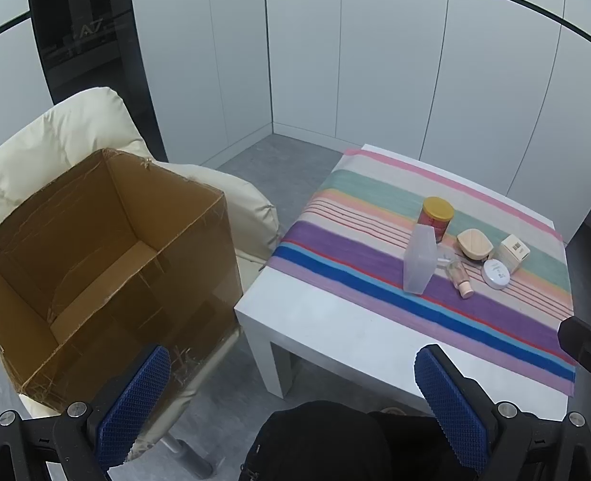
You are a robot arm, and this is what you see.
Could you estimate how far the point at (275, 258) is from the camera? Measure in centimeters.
The point at (275, 258) sits about 45.1 cm away.

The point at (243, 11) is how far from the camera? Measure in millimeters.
About 1088 mm.

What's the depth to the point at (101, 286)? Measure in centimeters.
45.2 cm, roughly.

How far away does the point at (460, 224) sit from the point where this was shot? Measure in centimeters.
Looks like 50.7 cm.

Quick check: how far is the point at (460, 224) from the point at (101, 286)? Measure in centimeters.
My estimate is 69.0 cm.

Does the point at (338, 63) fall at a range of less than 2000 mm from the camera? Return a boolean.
True

